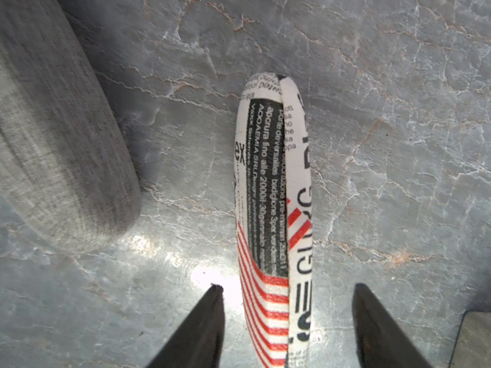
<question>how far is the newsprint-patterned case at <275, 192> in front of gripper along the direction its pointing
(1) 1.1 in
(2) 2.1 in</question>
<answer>1</answer>
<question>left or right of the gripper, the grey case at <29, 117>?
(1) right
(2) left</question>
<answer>2</answer>
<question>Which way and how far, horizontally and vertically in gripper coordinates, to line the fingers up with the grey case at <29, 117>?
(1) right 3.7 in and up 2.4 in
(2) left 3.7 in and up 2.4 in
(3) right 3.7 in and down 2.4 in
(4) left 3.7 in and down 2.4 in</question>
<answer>2</answer>
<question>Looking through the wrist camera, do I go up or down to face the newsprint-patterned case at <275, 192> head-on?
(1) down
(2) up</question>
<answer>2</answer>
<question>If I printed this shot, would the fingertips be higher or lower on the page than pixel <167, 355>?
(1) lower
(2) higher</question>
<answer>2</answer>
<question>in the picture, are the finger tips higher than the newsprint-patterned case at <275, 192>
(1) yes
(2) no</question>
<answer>2</answer>
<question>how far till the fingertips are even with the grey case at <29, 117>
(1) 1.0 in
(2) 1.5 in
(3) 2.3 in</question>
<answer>1</answer>
